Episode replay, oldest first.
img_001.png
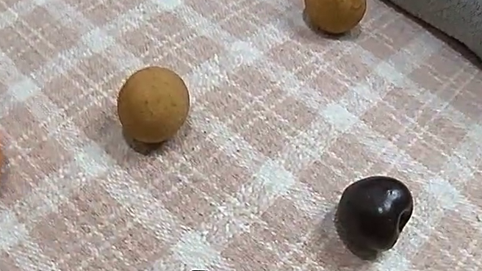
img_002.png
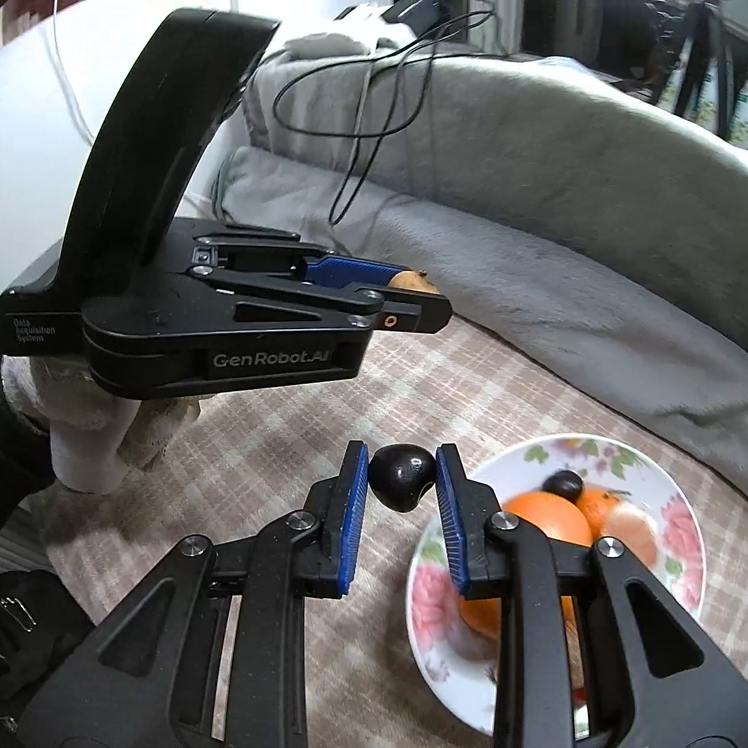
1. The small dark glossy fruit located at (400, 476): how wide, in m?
0.023 meters wide.
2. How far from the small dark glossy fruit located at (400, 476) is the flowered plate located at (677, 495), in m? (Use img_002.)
Just about 0.178 meters.
